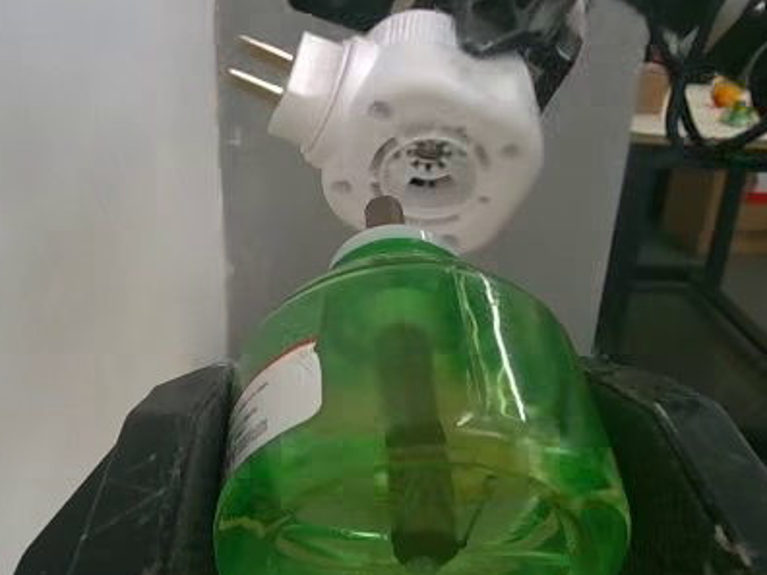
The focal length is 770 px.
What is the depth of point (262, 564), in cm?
7.5
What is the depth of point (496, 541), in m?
0.073
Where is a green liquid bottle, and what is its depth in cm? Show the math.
Position in the image: (423, 508)
Endpoints: (233, 420), (618, 479)
Size in the image = √((618 − 233)² + (479 − 420)²) = 389 px
Real size ≈ 3.8 cm
Distance from the camera = focal length × real size / size in the image = 770 × 3.8 / 389 = 7.5 cm
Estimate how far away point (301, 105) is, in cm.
19.9
